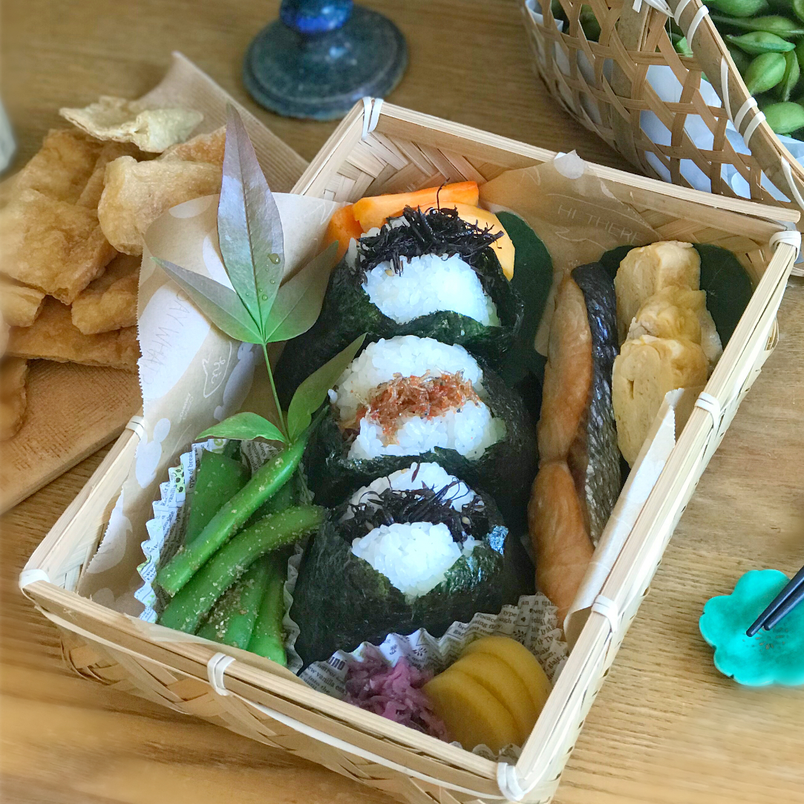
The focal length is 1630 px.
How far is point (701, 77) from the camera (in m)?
0.605
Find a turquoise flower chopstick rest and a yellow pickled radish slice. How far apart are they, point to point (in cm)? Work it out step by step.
Turquoise flower chopstick rest: at (773, 645), depth ≈ 55.6 cm
Yellow pickled radish slice: at (471, 710), depth ≈ 50.8 cm
Gap in the image plane ≈ 10.4 cm
Depth gap = 55.6 - 50.8 = 4.8 cm
Straight-line distance = sqrt(gap in the image plane^2 + depth gap^2) = sqrt(10.4^2 + 4.8^2) = 11.5 cm
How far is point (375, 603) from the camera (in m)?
0.518
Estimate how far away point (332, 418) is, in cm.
56.8
